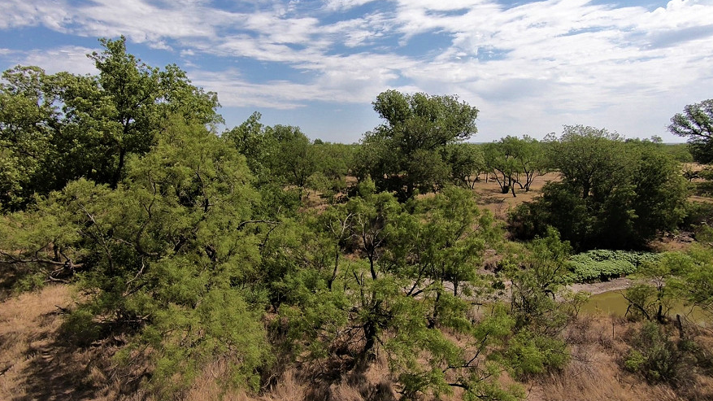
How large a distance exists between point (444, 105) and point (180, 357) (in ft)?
114

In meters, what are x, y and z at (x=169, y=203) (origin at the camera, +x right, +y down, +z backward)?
(-5.86, 0.10, -10.56)

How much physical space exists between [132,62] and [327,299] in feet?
46.4

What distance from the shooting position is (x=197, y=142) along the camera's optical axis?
1132 cm

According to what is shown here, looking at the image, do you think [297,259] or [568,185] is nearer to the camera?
[297,259]

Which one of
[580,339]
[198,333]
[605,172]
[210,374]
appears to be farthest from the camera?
[605,172]

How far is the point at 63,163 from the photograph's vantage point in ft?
47.1

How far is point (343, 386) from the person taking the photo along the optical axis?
11162 millimetres

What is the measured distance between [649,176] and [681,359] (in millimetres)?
19171

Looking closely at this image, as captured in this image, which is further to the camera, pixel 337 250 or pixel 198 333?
pixel 337 250

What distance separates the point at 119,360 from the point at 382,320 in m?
7.69

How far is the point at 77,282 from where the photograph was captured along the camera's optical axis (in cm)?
1007

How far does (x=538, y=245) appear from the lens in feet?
50.5

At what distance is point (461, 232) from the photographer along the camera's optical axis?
12273mm

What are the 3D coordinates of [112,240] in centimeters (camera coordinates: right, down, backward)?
(-763, 125, -1053)

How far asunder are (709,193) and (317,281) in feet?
147

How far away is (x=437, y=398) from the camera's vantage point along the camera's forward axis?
10.9m

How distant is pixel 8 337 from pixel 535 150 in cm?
4634

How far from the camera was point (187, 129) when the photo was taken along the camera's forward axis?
1181 centimetres

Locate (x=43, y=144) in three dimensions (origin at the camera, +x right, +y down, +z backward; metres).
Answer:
(-13.52, -2.42, -14.53)

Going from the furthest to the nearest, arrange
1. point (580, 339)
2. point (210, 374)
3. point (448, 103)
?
point (448, 103) → point (580, 339) → point (210, 374)

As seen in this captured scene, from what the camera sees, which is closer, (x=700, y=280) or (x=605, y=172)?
(x=700, y=280)

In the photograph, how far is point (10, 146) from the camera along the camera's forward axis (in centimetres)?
1484
